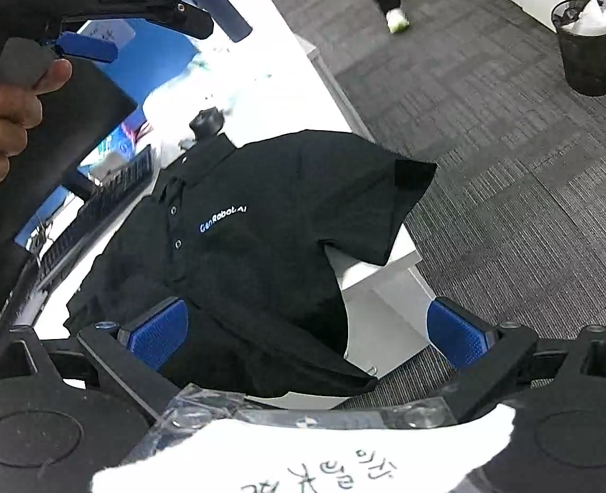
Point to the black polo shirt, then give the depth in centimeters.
<268, 235>, 43 centimeters

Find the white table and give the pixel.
<374, 282>

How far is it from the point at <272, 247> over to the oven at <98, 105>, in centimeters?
I can't spot any oven.

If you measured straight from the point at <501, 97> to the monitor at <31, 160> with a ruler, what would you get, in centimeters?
Just about 146 centimeters.

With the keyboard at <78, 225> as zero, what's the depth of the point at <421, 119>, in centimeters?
I'd say 61 centimeters.

